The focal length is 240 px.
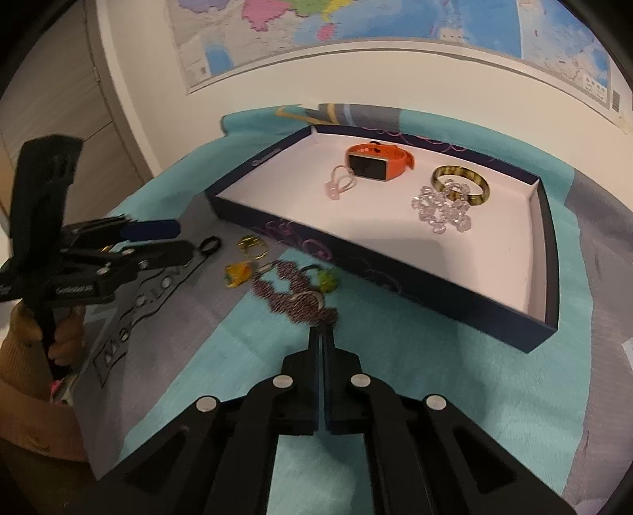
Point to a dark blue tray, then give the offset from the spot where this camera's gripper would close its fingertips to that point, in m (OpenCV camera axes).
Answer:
[419,283], offset (0.054, -0.031, -0.006)

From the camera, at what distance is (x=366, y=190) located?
0.215m

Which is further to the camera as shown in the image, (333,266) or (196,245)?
(196,245)

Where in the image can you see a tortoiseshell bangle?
[461, 184]

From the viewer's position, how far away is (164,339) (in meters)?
0.151

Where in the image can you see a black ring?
(210, 244)

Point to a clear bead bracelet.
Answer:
(441, 210)

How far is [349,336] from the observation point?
13.4cm

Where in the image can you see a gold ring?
(251, 246)

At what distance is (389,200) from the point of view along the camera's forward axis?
0.659 feet

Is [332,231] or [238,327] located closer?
[238,327]

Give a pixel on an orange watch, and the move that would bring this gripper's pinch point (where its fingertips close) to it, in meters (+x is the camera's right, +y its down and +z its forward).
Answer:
(378, 161), offset (0.056, -0.143, 0.077)

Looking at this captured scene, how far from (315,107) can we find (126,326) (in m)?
0.406

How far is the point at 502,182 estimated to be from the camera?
0.619 feet

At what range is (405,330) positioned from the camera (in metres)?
0.129

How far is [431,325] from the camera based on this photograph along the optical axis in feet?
0.418

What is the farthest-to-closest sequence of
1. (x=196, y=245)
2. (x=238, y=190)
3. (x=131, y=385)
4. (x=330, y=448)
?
1. (x=238, y=190)
2. (x=196, y=245)
3. (x=131, y=385)
4. (x=330, y=448)

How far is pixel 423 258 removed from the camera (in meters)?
0.157

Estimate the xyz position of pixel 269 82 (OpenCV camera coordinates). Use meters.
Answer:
(-0.095, -0.373, 0.359)

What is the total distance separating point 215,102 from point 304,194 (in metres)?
0.520

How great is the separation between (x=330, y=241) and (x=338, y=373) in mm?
84

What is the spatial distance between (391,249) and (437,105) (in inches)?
9.65

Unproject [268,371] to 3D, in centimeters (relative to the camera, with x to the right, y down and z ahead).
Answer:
(-2.8, 5.5, 12.8)
